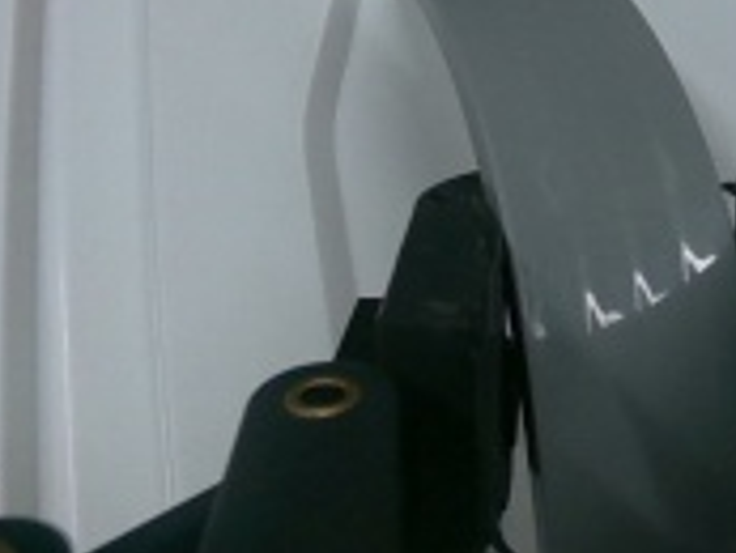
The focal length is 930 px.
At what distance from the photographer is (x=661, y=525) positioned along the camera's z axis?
0.293 ft

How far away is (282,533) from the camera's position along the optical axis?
2.48 inches

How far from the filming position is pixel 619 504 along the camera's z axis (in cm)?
8.9

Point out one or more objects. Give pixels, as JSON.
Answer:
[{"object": "glossy white lid", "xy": [61, 104]}, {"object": "grey handle", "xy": [606, 231]}]

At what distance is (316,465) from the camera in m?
0.068

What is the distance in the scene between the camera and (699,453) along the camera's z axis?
0.089 metres

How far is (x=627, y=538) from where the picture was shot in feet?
0.294

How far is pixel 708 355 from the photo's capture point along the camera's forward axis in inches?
3.48
